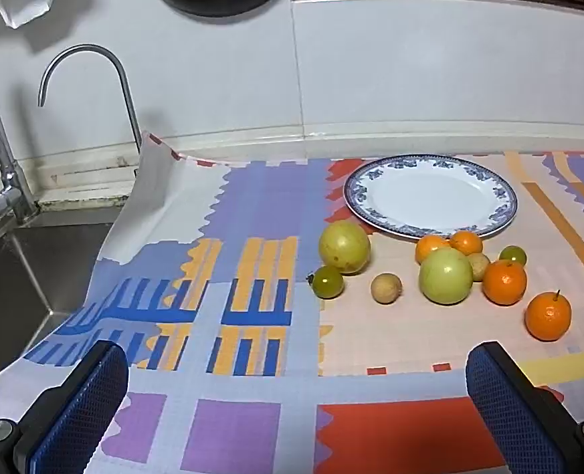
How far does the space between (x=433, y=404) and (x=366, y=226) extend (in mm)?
238

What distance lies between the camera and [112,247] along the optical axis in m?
0.489

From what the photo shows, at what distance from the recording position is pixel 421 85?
54.5cm

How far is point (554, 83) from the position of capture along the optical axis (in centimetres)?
51.0

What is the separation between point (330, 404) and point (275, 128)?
0.438m

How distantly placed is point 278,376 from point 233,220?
0.248m

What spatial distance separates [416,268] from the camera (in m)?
0.390

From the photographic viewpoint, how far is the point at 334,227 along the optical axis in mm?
381

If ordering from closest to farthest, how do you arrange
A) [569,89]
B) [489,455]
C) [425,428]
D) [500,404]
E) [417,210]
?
[500,404]
[489,455]
[425,428]
[417,210]
[569,89]

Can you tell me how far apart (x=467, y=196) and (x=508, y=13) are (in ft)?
0.928

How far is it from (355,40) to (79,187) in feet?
1.698

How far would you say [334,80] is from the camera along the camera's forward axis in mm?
555

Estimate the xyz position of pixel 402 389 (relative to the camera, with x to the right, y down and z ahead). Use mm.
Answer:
(79, 110, 276)

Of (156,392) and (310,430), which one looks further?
(156,392)

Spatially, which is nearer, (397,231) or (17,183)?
(397,231)

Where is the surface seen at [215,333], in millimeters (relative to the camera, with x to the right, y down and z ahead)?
(-66, 83, 343)

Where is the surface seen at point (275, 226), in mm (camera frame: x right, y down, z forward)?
(-20, -12, 480)

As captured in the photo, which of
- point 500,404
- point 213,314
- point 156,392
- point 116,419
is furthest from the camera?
point 213,314

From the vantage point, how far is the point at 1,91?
1.935 ft

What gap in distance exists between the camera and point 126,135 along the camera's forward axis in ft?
2.059

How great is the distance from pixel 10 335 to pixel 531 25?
962mm

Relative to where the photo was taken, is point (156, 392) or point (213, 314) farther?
point (213, 314)

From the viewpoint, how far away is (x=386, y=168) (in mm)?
560
